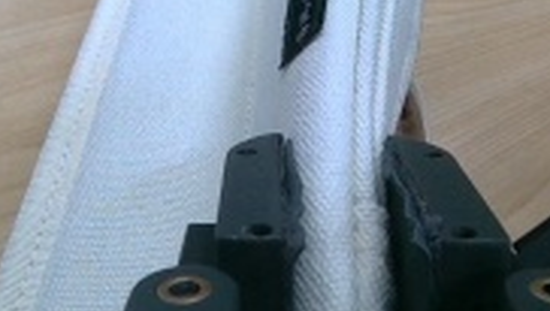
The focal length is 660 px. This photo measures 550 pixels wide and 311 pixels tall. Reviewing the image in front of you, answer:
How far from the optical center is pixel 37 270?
169 mm

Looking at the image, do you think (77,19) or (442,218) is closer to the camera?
(442,218)

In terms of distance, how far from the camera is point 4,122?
203 mm

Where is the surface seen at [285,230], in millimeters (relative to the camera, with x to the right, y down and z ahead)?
(1, 10, 87)

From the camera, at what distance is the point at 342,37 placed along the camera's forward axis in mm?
133

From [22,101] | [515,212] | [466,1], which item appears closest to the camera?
[22,101]

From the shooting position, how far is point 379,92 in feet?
0.41

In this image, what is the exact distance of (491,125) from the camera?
10.24 inches

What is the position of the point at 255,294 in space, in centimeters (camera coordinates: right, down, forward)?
(-0.2, 1.8, 8.4)

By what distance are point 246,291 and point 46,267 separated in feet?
0.34

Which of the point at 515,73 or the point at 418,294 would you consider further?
the point at 515,73

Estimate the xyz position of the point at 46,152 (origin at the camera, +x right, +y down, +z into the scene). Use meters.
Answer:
(-0.066, -0.001, 0.192)

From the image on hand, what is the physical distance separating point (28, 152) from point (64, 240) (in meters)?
0.04

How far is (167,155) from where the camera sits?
19.1cm

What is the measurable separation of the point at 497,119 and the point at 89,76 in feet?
0.52

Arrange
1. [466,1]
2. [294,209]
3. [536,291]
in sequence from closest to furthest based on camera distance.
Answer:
[536,291] → [294,209] → [466,1]

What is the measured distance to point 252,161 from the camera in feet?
0.34

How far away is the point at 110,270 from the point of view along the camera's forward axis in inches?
6.68

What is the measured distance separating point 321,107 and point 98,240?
0.08m

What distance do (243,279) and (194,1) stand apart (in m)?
0.16

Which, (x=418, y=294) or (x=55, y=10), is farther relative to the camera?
(x=55, y=10)

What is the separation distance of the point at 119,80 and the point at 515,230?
144mm

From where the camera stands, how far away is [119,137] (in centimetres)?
19.5
